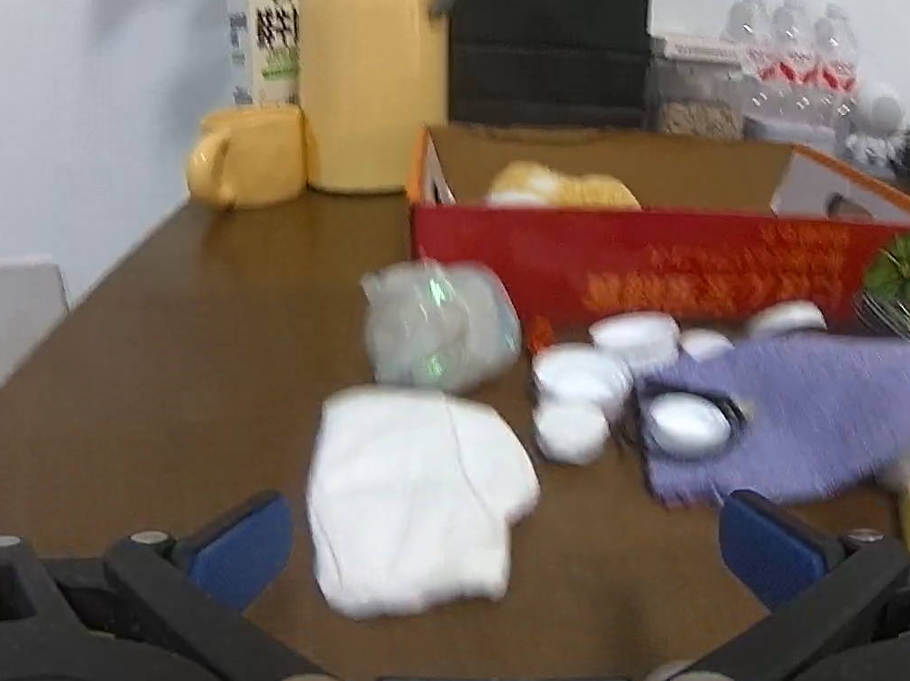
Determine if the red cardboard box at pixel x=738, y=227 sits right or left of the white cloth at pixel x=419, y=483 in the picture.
right
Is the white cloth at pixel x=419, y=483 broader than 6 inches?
no
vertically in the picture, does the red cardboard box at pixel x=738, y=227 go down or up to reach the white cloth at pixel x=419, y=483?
down
